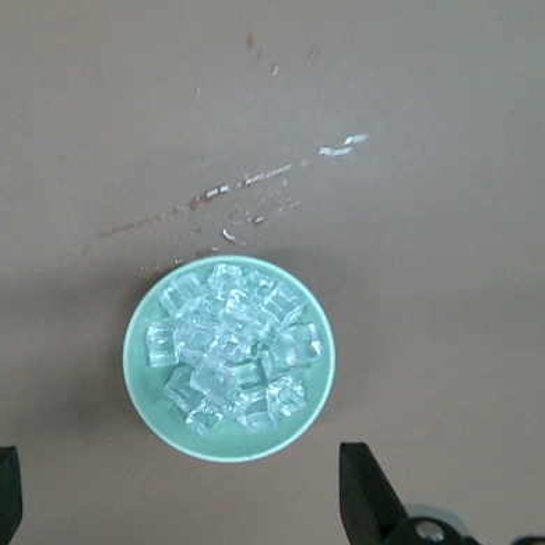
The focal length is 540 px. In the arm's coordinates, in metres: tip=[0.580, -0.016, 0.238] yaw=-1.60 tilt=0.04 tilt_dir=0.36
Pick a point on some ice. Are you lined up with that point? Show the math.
Ice: at (161, 333)
Where the gripper would land: (201, 327)
Offset right in the picture ≈ -0.026 m
Offset up in the picture ≈ -0.003 m
Picture right, in the arm's axes = (cos(yaw), sin(yaw)) = (cos(-1.60), sin(-1.60)) = (-0.029, -1.000)
Picture up, in the arm's axes = (-sin(yaw), cos(yaw)) = (1.000, -0.029)
Move = offset right · picture right + offset up · picture up = -0.026 · (-0.029, -1.000) + (-0.003) · (1.000, -0.029) = (-0.002, 0.026) m
Target = tip + move = (0.580, -0.016) + (-0.002, 0.026) = (0.578, 0.010) m
Length of the move = √((-0.002)² + 0.026²) = 0.026 m
Lined up (within 0.02 m)? 0.026 ≥ 0.02, so no
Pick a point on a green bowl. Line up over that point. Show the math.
Green bowl: at (229, 443)
Where the gripper would land: (201, 327)
Offset right in the picture ≈ 0.017 m
Offset up in the picture ≈ -0.079 m
Picture right, in the arm's axes = (cos(yaw), sin(yaw)) = (cos(-1.60), sin(-1.60)) = (-0.029, -1.000)
Picture up, in the arm's axes = (-sin(yaw), cos(yaw)) = (1.000, -0.029)
Move = offset right · picture right + offset up · picture up = 0.017 · (-0.029, -1.000) + (-0.079) · (1.000, -0.029) = (-0.079, -0.015) m
Target = tip + move = (0.580, -0.016) + (-0.079, -0.015) = (0.501, -0.031) m
Length of the move = √((-0.079)² + (-0.015)²) = 0.080 m
Lined up before moving (within 0.02 m)? 0.080 ≥ 0.02, so no
